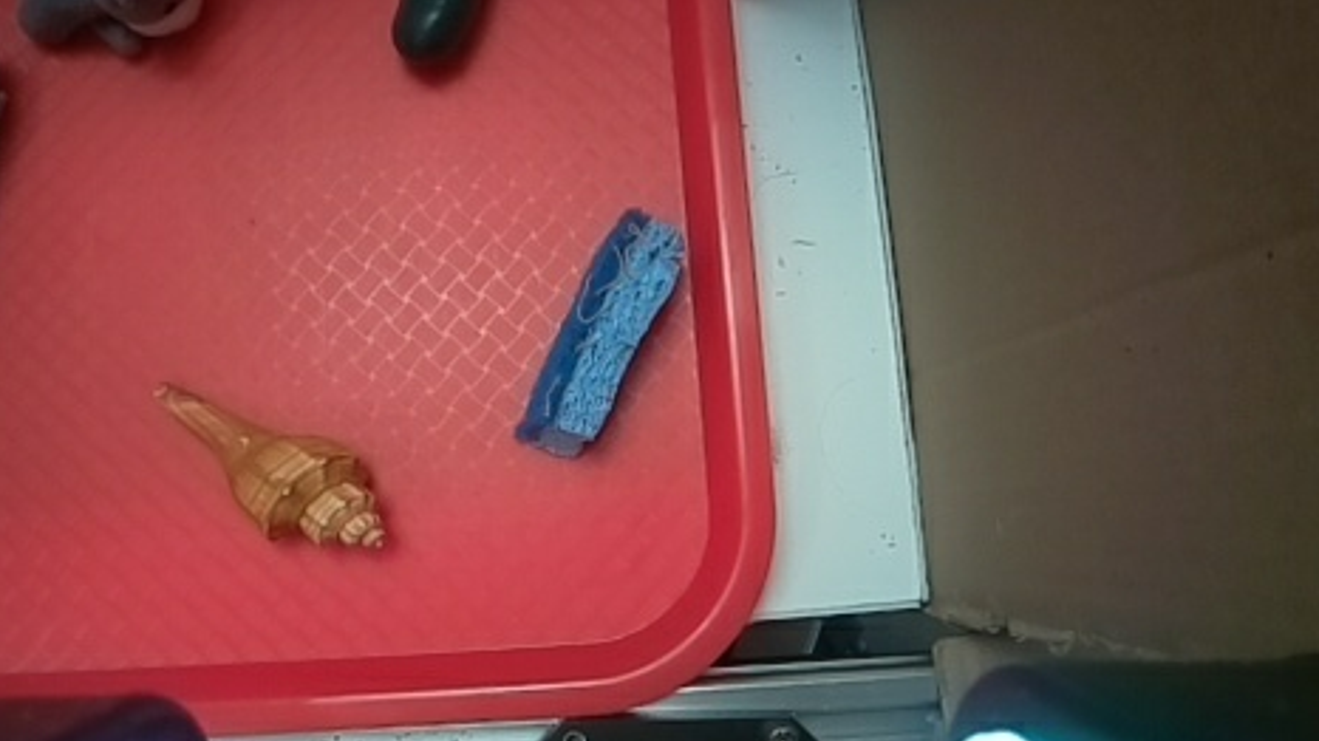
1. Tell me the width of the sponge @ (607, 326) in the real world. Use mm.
25 millimetres
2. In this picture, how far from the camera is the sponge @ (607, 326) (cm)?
29.7 centimetres
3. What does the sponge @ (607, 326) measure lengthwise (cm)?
8.2 centimetres
